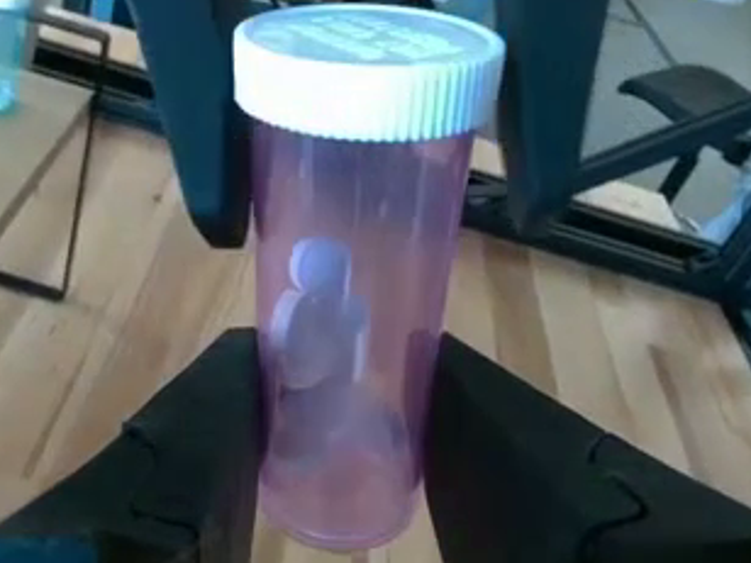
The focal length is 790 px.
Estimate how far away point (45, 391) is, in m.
0.44
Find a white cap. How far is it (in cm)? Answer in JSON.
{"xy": [357, 71], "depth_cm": 7.6}
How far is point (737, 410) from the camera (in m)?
0.58
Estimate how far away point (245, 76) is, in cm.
8.4
